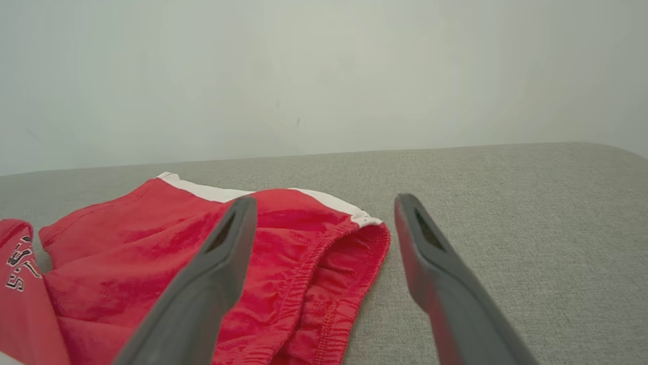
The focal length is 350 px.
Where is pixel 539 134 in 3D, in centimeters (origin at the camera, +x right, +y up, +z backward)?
(37.5, 8.4, -58.7)

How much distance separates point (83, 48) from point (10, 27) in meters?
0.148

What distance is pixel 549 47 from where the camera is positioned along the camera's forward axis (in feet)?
1.744

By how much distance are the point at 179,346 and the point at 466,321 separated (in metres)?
0.057

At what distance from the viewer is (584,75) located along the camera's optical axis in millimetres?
539

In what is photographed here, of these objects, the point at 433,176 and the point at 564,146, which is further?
the point at 564,146

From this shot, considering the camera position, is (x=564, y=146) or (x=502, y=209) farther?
(x=564, y=146)

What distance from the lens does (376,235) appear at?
268 millimetres

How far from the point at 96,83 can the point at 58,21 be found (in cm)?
11.7

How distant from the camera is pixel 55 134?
730 mm

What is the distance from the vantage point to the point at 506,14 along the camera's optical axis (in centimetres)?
52.4

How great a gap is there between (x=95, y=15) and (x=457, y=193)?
2.191 ft

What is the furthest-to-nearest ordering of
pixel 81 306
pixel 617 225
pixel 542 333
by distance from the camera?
pixel 617 225 → pixel 81 306 → pixel 542 333

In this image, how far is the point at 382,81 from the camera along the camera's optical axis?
59.3 cm

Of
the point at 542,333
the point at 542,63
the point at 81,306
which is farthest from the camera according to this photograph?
the point at 542,63

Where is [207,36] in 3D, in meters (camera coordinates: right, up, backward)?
(-0.198, 0.248, -0.604)

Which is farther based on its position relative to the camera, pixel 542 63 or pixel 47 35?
pixel 47 35

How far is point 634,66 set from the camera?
1.709 ft

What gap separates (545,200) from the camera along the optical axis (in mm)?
321

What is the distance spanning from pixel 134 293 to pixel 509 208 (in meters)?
0.320

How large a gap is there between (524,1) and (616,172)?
0.302 metres

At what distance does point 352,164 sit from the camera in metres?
0.439

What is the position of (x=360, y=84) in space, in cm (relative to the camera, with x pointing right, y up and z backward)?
(6.3, 16.8, -60.0)
